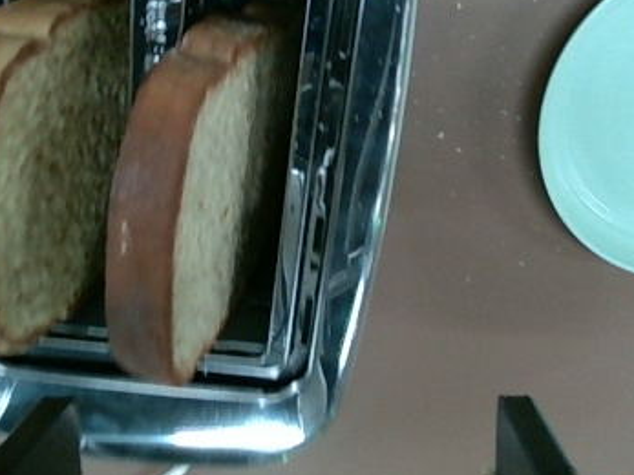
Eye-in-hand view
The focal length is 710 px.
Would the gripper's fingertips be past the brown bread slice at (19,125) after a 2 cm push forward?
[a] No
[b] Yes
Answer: a
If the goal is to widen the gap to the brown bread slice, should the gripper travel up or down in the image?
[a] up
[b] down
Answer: b
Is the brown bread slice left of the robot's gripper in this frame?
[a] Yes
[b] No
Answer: a
